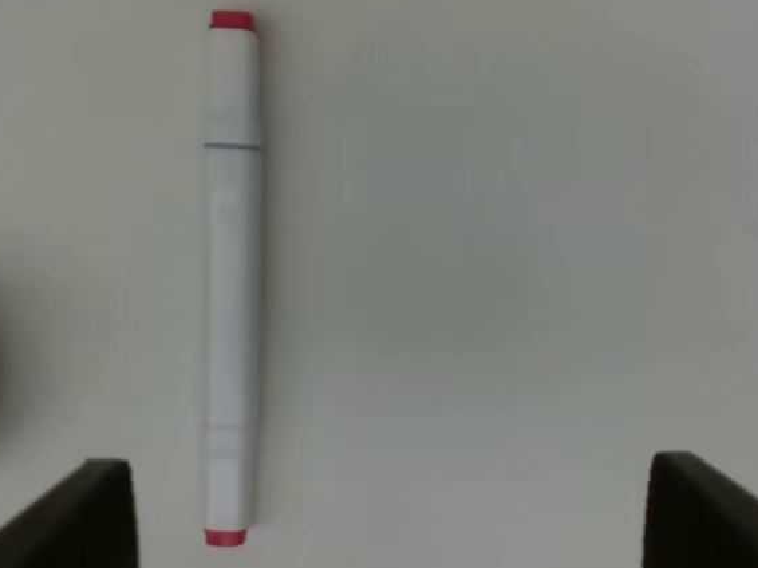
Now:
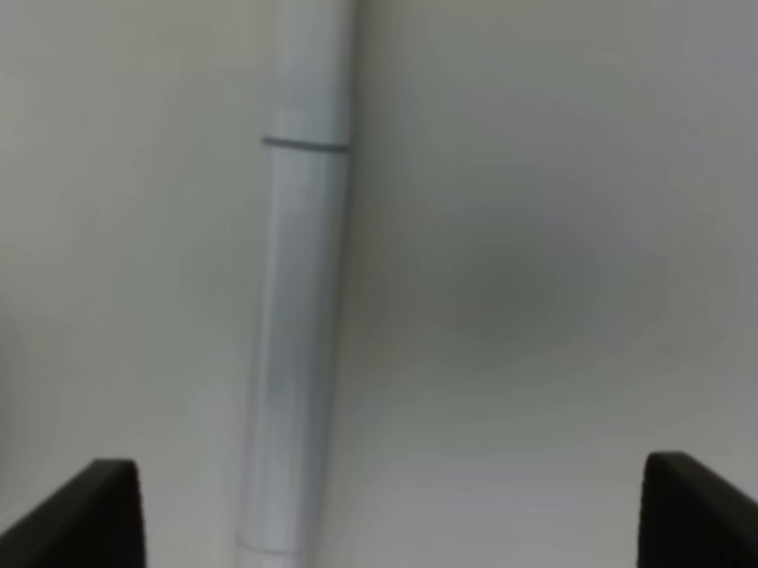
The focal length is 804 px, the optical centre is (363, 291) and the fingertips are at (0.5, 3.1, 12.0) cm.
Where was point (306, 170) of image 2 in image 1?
[231, 165]
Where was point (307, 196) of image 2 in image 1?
[233, 186]
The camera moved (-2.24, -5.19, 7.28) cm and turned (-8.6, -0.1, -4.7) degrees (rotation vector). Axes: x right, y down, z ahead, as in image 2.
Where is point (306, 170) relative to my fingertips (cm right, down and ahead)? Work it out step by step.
Match in image 1: (231, 165)
Lens distortion: small
Corrected for the turn = (231, 165) rotated by (8.6, 0.1, 4.7) degrees = (244, 27)
Shift in y = 27 - 170 = -143 px
Pixels from centre = 27 - 291 = -264 px
Depth = (focal length * move down - pixels from centre * move ahead) / shift = (804 * (-5.19) - (-264) * 7.28) / (-143) = (-4172.76 - (-1921.92)) / (-143) = -2250.84 / (-143) = 15.7 cm
Right of the camera = (x - centre x) * depth / focal length = (306 - 363) * 15.7 / 804 = -1.1 cm
Down from the camera = (y - centre y) * depth / focal length = (170 - 291) * 15.7 / 804 = -2.4 cm
From the fingertips = (right, down, depth) - fingertips = (-1.1, -2.4, 15.7) - (0.5, 3.1, 12.0) = (-1.6, -5.5, 3.7) cm
Would closing now pinch that exact spot? no
